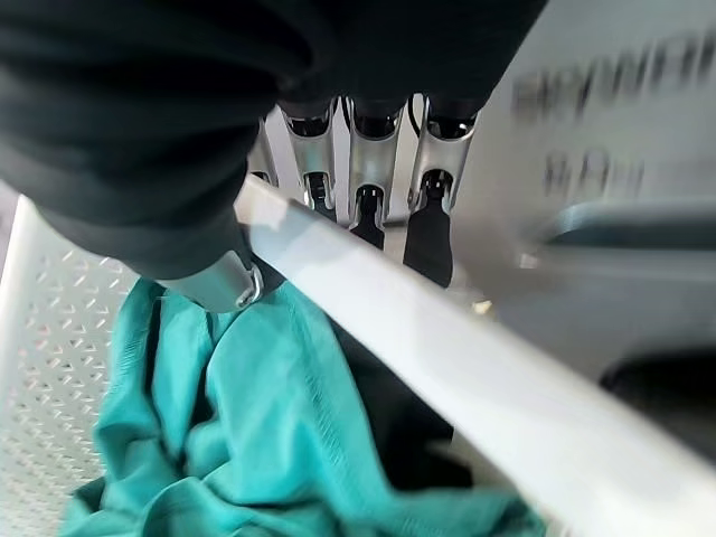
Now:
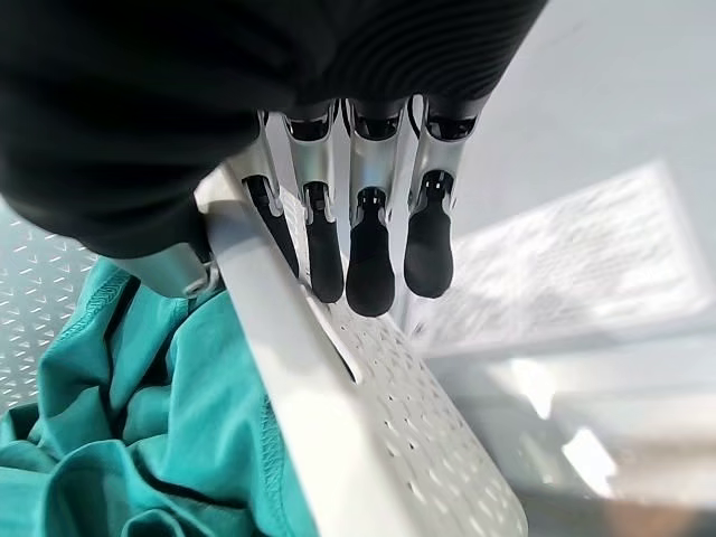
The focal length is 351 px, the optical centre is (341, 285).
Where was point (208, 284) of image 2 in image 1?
on the gripper
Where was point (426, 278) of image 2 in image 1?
moved
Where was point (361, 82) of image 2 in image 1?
on the gripper
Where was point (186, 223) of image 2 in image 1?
on the gripper
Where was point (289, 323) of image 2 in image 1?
moved
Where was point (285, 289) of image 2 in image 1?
moved
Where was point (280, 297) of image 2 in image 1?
moved
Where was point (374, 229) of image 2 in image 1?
moved
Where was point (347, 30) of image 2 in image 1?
on the gripper
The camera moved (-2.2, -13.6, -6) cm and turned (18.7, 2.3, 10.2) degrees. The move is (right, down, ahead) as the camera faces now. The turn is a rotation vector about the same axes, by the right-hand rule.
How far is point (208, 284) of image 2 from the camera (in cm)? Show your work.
Same point in image 1: it moves with the camera, so can't triangulate
Depth ≈ 8.6 cm
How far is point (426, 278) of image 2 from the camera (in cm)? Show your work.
Same point in image 1: it moved, so can't triangulate
Depth ≈ 11.0 cm
